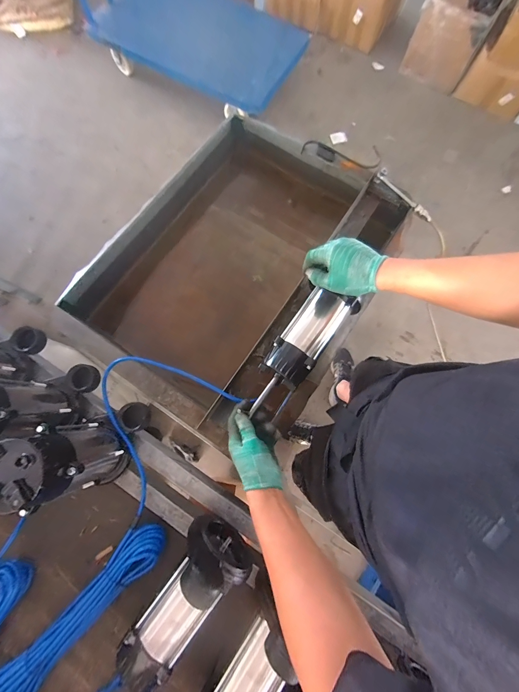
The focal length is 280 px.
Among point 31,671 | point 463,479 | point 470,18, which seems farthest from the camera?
point 470,18

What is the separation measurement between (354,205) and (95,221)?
144.5cm

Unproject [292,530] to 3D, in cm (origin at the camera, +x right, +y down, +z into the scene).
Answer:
(4.7, 26.2, 40.4)

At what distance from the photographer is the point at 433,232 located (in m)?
0.71

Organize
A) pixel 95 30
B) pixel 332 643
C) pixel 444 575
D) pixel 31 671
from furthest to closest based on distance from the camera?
1. pixel 95 30
2. pixel 31 671
3. pixel 332 643
4. pixel 444 575

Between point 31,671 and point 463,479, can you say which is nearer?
point 463,479

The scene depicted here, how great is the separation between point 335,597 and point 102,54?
2.72m

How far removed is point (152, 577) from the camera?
0.56 m

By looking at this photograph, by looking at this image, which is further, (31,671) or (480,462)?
(31,671)

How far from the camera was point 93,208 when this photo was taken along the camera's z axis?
155.3cm

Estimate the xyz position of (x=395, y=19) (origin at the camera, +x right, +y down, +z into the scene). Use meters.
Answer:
(0.795, -1.912, 1.662)

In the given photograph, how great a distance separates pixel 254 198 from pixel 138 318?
52.3cm

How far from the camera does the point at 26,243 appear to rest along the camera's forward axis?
150.1 centimetres

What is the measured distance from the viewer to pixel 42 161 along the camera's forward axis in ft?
5.27

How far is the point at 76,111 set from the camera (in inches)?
64.82

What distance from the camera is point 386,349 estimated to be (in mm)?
1444

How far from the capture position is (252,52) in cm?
145.0

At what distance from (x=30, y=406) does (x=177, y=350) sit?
15.01 inches

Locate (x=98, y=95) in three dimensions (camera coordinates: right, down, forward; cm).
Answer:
(-93.7, -145.7, 165.4)

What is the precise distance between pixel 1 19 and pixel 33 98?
48.4 centimetres

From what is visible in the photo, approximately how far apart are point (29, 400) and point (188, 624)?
44.4cm

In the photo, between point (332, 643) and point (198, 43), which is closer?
point (332, 643)

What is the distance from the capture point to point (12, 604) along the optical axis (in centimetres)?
49.8
